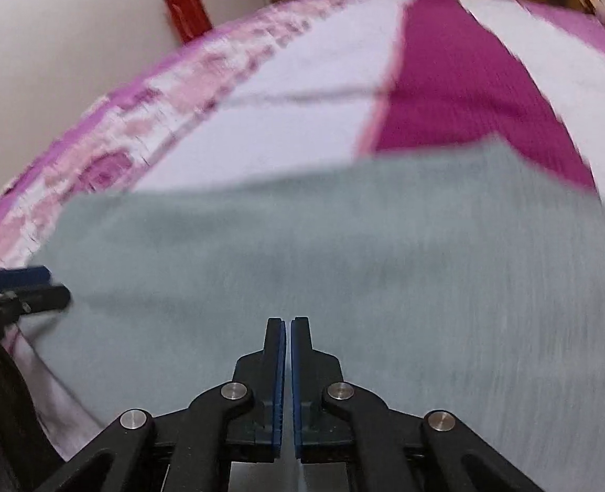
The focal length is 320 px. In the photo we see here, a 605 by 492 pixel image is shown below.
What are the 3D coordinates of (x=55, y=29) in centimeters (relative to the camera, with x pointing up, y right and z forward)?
(111.6, -124.7, 99.5)

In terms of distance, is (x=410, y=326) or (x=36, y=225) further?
(x=36, y=225)

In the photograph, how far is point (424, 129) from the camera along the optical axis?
238mm

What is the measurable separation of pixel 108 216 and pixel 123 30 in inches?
74.96

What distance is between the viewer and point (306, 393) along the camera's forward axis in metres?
0.080

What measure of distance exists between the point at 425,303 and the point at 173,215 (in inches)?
7.05

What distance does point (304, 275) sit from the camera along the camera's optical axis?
161 millimetres

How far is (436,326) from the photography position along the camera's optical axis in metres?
0.128

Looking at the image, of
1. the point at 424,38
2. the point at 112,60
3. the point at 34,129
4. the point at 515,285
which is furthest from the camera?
the point at 112,60

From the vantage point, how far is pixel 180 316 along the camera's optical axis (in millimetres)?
160

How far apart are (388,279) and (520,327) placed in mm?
68

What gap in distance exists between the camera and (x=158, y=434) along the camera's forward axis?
0.063 metres

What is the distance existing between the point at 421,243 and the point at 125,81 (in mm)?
1985

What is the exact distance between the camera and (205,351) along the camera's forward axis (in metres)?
0.143

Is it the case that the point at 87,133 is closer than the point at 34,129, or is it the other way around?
the point at 87,133

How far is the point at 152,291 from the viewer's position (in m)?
0.177

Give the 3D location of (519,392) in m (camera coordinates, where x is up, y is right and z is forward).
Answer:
(-0.058, 0.087, 0.097)

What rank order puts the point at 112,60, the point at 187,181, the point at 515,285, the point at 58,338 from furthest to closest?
the point at 112,60 > the point at 187,181 > the point at 58,338 > the point at 515,285

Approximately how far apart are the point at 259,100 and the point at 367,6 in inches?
28.94

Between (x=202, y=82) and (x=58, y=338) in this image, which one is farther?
(x=202, y=82)

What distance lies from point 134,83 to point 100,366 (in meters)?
0.726

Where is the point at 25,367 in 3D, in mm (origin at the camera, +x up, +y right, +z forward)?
(-90, -201, 158)

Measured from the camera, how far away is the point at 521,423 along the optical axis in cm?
8.9
